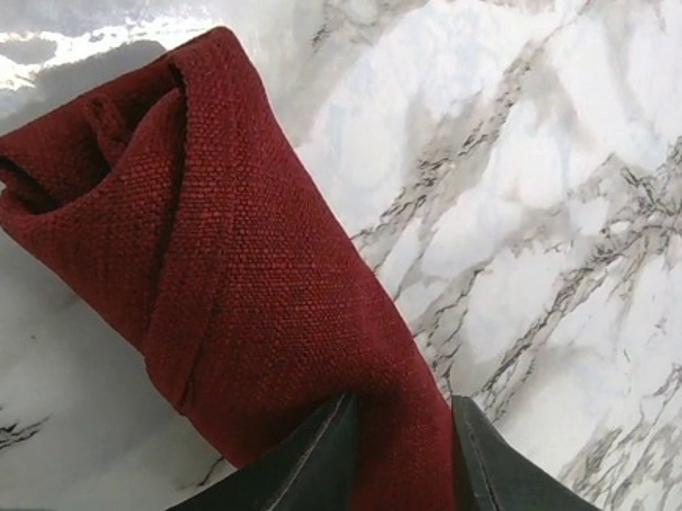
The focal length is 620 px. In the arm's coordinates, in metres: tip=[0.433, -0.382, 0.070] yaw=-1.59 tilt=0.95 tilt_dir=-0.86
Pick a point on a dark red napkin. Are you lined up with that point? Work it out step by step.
Dark red napkin: at (163, 193)
Where the gripper would land if lowered straight down: (396, 405)
Error right in the image ≈ -0.046 m
Error up in the image ≈ 0.053 m
Image right, in the arm's axes = (cos(yaw), sin(yaw)) = (cos(-1.59), sin(-1.59)) = (-0.019, -1.000)
Image up, in the arm's axes = (-sin(yaw), cos(yaw)) = (1.000, -0.019)
Move = error right × image right + error up × image up = -0.046 × (-0.019, -1.000) + 0.053 × (1.000, -0.019) = (0.054, 0.045) m
Target = tip + move = (0.433, -0.382) + (0.054, 0.045) = (0.487, -0.337) m
Length of the move = √(0.054² + 0.045²) = 0.070 m
Lined up (within 0.02 m)? 0.070 ≥ 0.02, so no
